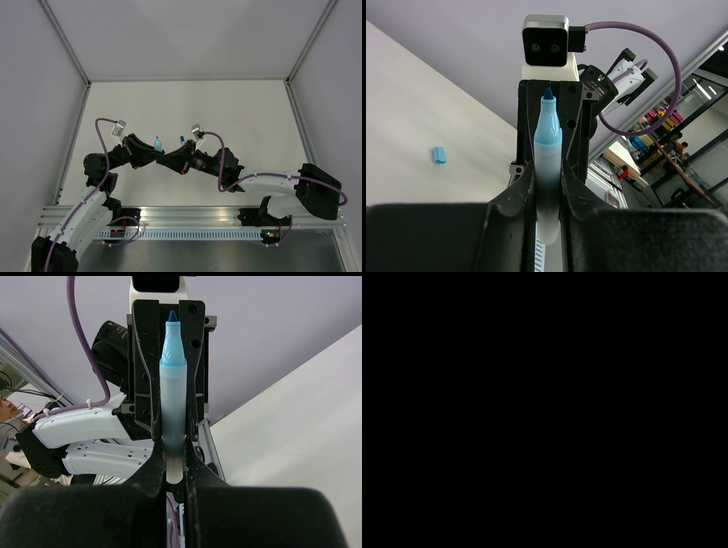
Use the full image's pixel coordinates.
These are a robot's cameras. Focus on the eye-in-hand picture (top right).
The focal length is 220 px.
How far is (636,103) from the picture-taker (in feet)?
2.723

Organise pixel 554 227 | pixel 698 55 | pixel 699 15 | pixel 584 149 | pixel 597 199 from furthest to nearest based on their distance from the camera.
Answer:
1. pixel 698 55
2. pixel 699 15
3. pixel 584 149
4. pixel 554 227
5. pixel 597 199

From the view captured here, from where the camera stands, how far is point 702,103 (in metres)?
4.981

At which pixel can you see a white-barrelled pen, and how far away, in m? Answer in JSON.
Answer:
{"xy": [548, 170], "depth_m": 0.115}

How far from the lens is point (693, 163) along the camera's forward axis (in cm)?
436.1

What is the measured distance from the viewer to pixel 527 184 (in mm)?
105

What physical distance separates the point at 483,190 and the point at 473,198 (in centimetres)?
3.9

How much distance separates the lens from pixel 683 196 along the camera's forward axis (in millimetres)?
3512

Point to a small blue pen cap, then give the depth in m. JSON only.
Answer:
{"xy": [438, 154], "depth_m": 0.476}

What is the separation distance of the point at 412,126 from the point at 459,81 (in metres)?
0.367

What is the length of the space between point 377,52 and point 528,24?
62.9 centimetres

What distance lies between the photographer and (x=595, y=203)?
0.276 feet

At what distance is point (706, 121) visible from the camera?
4.688 m

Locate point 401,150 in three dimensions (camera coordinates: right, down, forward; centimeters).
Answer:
(-29.7, 2.8, 43.7)

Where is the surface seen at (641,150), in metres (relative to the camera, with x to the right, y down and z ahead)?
(1.948, 0.285, 4.717)

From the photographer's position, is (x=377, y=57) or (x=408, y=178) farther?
(x=377, y=57)

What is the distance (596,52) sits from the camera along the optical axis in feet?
2.454

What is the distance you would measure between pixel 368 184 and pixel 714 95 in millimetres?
6073

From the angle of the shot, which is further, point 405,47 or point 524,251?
point 405,47
